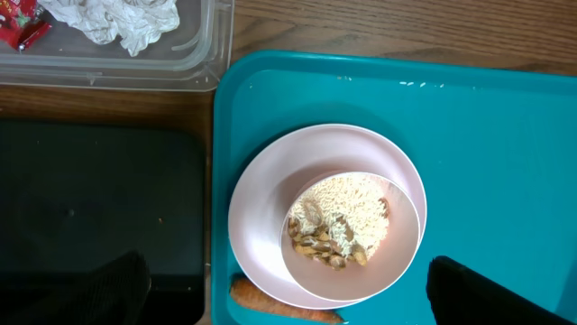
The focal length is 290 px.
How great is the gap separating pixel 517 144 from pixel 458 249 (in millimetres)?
123

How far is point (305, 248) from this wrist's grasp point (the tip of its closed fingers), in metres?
0.172

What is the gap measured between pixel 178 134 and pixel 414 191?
8.79 inches

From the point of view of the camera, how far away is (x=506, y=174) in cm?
29.7

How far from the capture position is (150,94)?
25.4 cm

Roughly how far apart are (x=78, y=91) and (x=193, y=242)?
6.65 inches

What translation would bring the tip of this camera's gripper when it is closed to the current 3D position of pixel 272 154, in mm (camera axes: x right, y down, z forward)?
(-14, -41, 163)

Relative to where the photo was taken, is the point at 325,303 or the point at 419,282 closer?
the point at 325,303

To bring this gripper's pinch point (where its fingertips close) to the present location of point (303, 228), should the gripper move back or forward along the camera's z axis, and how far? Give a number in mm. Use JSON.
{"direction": "forward", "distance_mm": 168}

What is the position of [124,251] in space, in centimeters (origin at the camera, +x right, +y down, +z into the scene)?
(-16.1, 8.6, 28.5)

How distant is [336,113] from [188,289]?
0.233 m

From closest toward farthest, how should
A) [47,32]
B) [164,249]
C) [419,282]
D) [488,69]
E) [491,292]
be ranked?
1. [491,292]
2. [47,32]
3. [488,69]
4. [164,249]
5. [419,282]

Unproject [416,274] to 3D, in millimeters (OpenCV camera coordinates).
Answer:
(140, 122, 319)

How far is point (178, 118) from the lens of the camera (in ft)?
0.858

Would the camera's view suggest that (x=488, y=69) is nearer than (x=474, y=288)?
No

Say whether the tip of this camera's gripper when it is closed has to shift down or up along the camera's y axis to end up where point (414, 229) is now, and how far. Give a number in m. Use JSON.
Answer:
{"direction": "down", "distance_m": 0.028}

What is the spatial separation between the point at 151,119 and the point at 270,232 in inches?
5.94

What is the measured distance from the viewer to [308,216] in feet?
0.862

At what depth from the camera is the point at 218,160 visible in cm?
26.2

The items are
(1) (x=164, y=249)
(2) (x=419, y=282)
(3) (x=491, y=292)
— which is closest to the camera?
(3) (x=491, y=292)

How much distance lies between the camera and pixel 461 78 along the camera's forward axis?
26.5 centimetres

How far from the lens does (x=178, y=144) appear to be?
0.868 ft

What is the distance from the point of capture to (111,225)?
277mm

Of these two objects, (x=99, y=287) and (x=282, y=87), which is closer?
(x=99, y=287)

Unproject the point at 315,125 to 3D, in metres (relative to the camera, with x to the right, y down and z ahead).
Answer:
(0.023, -0.032, 0.251)

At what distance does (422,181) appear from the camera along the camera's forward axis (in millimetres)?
293

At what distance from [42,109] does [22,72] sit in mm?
31
